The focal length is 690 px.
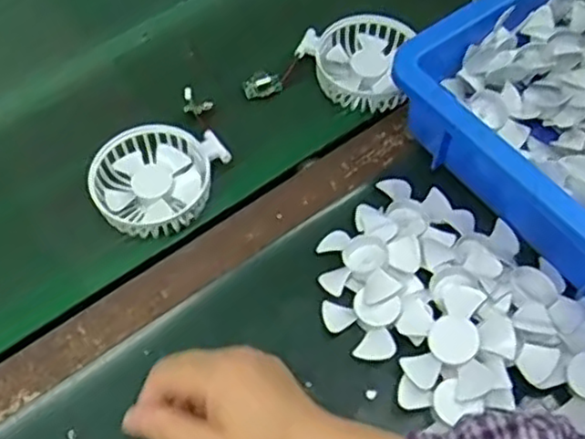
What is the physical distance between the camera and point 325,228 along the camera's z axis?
530 mm

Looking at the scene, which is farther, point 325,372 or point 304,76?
point 304,76

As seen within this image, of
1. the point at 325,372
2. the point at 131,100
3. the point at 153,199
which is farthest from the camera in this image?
the point at 131,100

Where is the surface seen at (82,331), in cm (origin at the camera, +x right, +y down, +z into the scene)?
(-14.9, 7.9, 48.2)

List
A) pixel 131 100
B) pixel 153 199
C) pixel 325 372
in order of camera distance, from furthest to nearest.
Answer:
pixel 131 100
pixel 153 199
pixel 325 372

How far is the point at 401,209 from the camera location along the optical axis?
53.0 cm

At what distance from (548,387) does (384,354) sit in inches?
4.26

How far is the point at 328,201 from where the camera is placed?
0.547 metres

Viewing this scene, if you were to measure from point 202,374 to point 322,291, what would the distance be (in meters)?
0.129

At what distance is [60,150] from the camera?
1.893ft

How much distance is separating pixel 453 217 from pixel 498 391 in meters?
0.137

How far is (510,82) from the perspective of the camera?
573mm

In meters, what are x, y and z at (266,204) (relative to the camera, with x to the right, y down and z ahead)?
(-0.020, -0.011, 0.537)

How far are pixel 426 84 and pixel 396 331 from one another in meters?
0.177

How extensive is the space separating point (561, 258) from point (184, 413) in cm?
27.7

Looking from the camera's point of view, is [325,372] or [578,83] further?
[578,83]

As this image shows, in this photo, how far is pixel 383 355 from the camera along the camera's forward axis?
18.54 inches

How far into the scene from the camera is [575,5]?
0.581 metres

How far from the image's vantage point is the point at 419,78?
50.4 cm

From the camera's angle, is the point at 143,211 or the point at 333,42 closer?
the point at 143,211

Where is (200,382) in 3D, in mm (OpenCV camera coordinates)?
(-53, 94, 395)

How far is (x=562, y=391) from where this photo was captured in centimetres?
47.0
